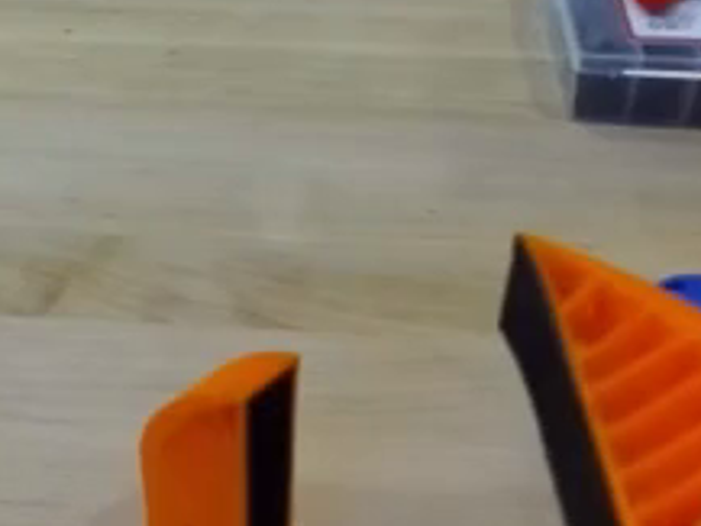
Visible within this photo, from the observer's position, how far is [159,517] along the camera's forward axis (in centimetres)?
32.6

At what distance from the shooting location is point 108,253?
430mm

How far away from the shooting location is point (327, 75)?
530mm

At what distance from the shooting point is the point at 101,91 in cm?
50.9

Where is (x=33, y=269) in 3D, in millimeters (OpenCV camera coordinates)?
(-115, 3, 421)

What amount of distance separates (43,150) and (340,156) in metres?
0.122

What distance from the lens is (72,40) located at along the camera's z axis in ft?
1.774

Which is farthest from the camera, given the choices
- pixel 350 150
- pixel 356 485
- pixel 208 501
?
pixel 350 150

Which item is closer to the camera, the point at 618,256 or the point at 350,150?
the point at 618,256

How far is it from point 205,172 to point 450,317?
120mm

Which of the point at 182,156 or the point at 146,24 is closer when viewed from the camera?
the point at 182,156

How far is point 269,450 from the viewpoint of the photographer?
28.4 centimetres

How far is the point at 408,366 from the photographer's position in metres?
0.399

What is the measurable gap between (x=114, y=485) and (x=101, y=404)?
0.032 meters

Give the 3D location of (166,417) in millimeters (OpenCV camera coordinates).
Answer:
(-46, 39, 295)

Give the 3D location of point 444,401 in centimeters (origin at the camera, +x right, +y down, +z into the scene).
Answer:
(2.9, 4.4, 38.8)

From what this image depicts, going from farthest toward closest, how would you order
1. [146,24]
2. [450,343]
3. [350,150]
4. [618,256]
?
1. [146,24]
2. [350,150]
3. [618,256]
4. [450,343]

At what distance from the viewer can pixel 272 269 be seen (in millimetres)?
430

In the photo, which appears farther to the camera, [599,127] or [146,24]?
[146,24]

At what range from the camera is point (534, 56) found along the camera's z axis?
1.809 ft

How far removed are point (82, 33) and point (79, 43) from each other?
10mm
